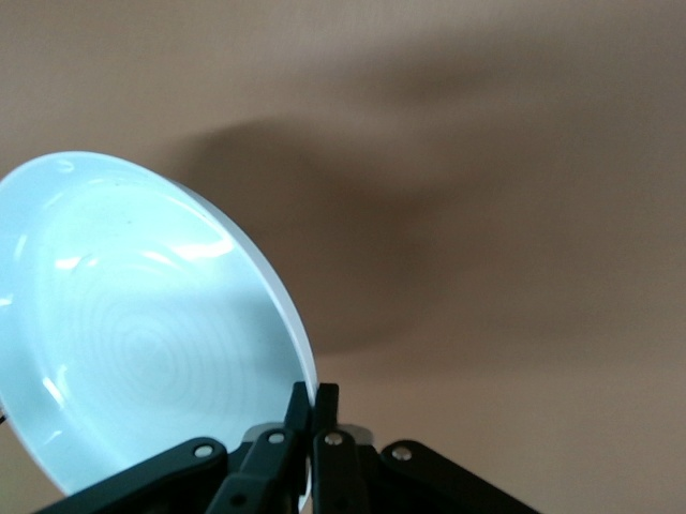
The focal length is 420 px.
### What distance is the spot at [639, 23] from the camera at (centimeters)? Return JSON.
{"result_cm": 21.1}

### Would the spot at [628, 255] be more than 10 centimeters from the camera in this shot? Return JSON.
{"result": true}

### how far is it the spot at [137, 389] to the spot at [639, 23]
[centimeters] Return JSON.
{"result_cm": 31.0}

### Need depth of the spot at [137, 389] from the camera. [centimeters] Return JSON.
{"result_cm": 19.6}

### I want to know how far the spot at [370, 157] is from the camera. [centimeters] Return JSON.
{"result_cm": 26.3}

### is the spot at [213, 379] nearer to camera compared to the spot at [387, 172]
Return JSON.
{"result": true}

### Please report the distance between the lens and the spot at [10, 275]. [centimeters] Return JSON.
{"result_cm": 18.0}

